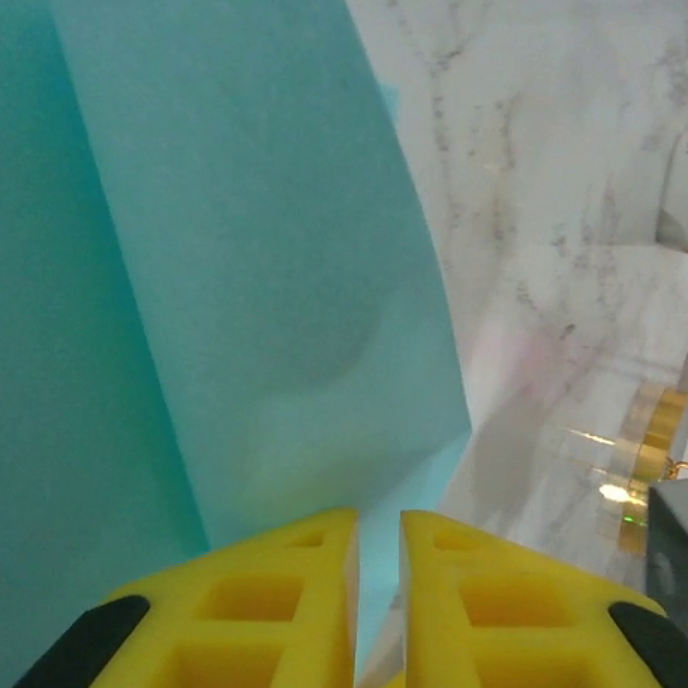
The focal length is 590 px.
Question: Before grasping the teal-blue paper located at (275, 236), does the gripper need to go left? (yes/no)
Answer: Yes.

